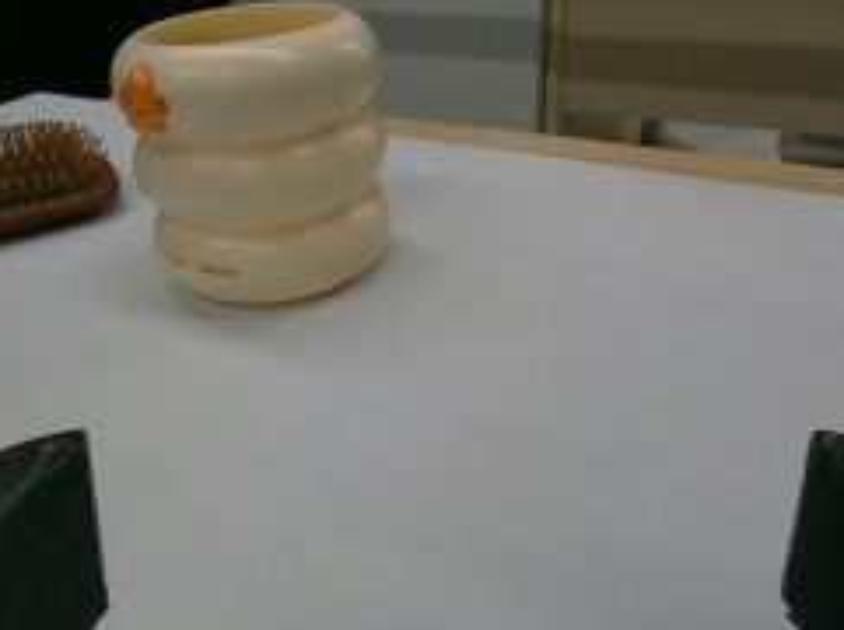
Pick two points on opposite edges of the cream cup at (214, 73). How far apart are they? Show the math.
Actual size ~ 9.5 cm
Edge pixels: (113, 73), (376, 73)
Size in pixels = 376 - 113 = 263 px
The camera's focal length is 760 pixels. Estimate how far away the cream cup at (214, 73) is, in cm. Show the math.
Depth = focal length * actual size / size in pixels = 760 * 9.5 / 263 = 27.5 cm
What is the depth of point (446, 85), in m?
1.513
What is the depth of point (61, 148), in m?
0.407
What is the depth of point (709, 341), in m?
0.268
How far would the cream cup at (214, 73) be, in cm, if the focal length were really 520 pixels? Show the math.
Depth = focal length * actual size / size in pixels = 520 * 9.5 / 263 = 18.8 cm
